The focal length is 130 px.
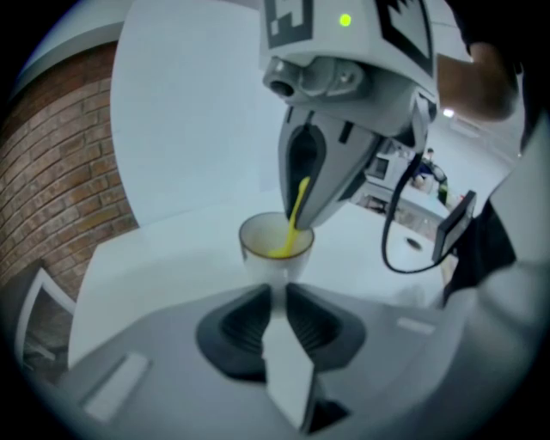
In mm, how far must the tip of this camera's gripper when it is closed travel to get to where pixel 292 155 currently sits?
113

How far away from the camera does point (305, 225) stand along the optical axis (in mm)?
109

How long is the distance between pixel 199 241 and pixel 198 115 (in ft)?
1.039

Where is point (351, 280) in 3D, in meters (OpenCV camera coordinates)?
(0.119, 0.096, 0.176)

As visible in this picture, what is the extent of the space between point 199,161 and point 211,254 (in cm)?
26.3

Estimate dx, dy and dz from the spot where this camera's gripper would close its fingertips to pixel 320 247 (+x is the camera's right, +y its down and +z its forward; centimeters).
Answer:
(7.8, 0.1, 13.2)

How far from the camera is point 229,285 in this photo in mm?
165

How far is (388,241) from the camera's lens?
0.842ft

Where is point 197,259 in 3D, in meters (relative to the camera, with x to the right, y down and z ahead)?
(-0.137, 0.068, 0.200)

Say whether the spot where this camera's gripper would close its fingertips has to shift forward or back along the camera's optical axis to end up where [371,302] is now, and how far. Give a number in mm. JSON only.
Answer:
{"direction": "forward", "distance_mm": 30}

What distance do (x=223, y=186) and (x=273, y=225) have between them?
304 mm

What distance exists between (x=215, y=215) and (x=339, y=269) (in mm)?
314

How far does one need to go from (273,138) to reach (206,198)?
32.3 cm

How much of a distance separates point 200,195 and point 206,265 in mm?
242

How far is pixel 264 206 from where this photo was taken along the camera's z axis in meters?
0.382

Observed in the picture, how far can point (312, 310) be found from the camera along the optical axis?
6.7cm

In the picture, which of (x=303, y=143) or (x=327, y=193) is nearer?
(x=327, y=193)

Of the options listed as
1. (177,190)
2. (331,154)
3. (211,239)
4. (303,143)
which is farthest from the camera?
(177,190)

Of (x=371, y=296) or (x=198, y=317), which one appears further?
(x=371, y=296)

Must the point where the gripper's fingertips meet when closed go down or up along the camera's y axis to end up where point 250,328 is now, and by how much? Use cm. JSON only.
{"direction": "down", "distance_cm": 1.8}

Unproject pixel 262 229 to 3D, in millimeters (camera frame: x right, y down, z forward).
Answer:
(-16, 11, 153)

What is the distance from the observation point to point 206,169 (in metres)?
0.332

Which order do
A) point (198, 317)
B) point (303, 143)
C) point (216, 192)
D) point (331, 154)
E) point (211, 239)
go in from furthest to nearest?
point (216, 192)
point (211, 239)
point (198, 317)
point (303, 143)
point (331, 154)

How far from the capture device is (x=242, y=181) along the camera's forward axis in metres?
0.422

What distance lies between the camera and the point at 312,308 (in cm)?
6.8

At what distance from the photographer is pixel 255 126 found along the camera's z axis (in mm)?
361

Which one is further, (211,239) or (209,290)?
(211,239)
